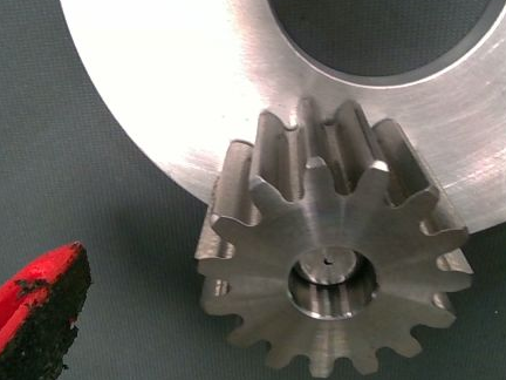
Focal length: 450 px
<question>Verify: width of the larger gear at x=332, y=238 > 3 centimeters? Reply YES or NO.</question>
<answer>YES</answer>
